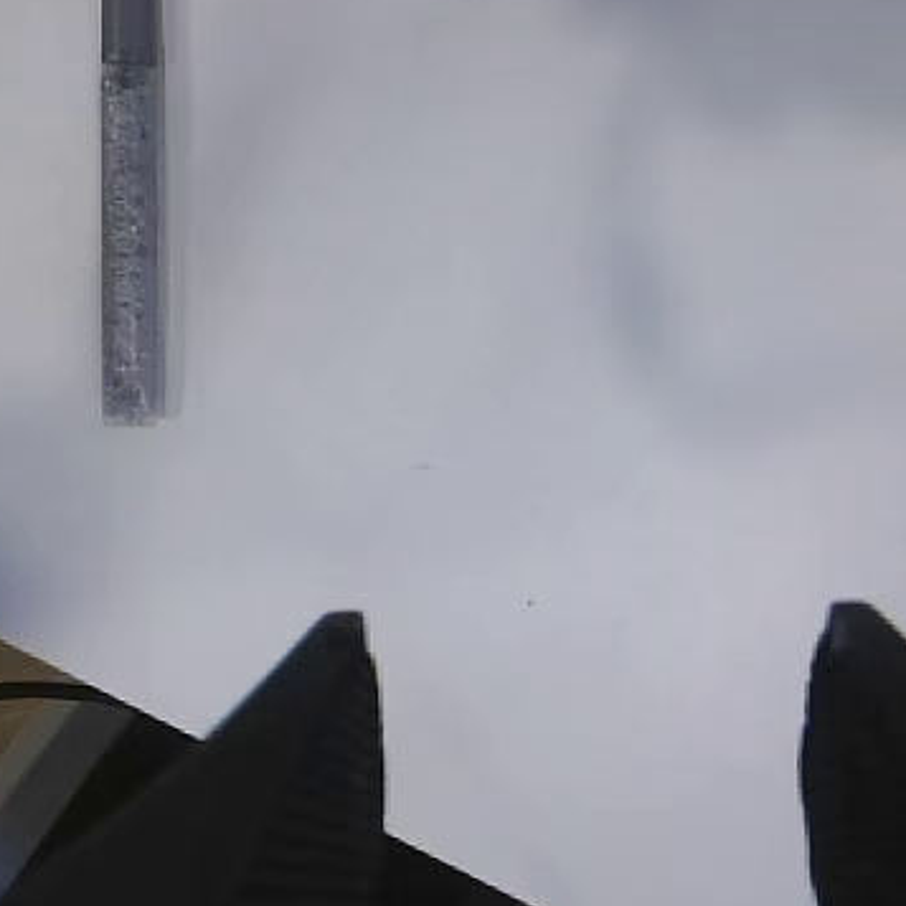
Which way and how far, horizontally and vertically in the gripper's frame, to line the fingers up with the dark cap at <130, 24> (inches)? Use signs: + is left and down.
4.6, -0.9
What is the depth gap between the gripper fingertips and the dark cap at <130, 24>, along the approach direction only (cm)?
24.8
